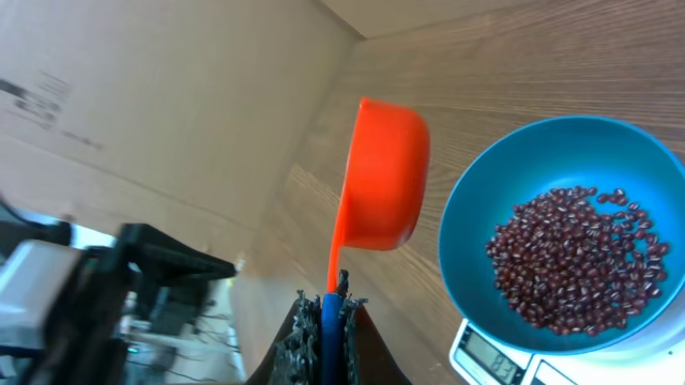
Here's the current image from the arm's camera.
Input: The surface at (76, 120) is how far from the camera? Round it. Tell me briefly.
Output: Roughly 30 in from the viewpoint.
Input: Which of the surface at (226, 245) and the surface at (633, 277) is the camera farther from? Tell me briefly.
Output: Looks like the surface at (226, 245).
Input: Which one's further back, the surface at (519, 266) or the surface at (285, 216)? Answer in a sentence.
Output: The more distant is the surface at (285, 216).
